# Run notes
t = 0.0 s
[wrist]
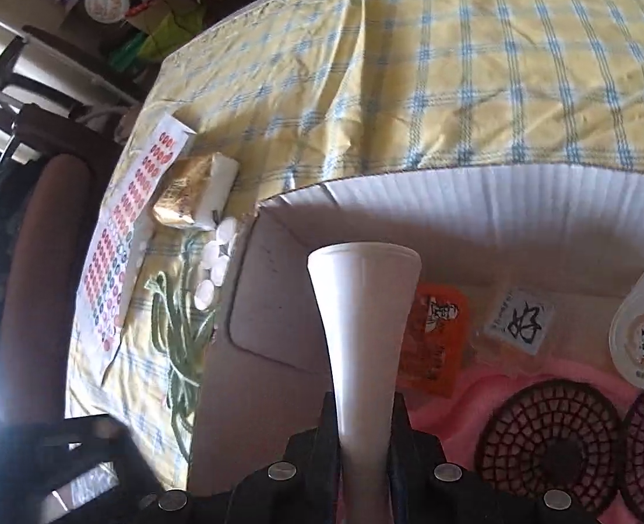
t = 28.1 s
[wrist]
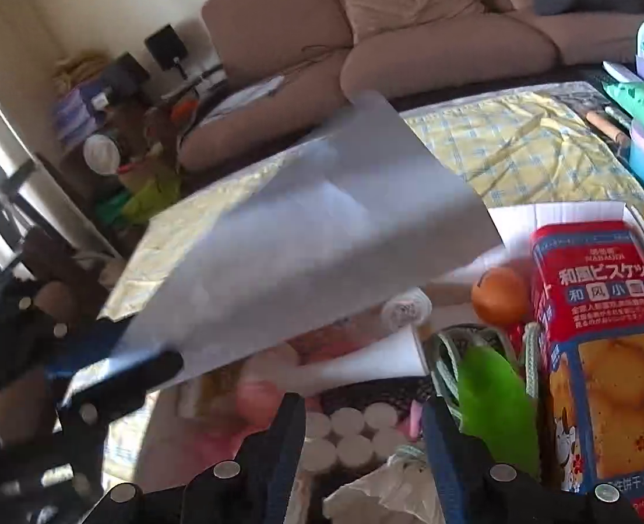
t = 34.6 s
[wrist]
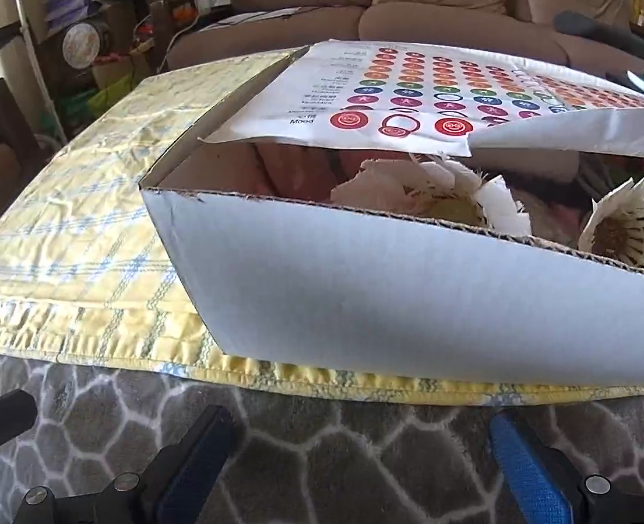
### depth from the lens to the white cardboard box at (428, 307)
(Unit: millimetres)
78

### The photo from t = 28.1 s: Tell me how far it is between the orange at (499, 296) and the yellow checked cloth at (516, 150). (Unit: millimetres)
235

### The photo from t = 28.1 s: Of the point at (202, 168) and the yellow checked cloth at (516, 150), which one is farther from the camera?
point at (202, 168)

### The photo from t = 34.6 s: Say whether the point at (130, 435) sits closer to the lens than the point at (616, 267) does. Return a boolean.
False

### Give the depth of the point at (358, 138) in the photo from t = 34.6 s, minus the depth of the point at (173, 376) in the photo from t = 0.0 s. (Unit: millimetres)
-137

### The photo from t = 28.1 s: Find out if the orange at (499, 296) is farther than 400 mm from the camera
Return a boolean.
False

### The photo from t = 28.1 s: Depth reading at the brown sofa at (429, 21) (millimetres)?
1083

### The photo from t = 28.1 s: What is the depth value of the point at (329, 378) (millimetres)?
213

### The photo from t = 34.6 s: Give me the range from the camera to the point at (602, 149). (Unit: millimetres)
81

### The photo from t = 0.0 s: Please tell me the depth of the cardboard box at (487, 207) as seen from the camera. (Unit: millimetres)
104

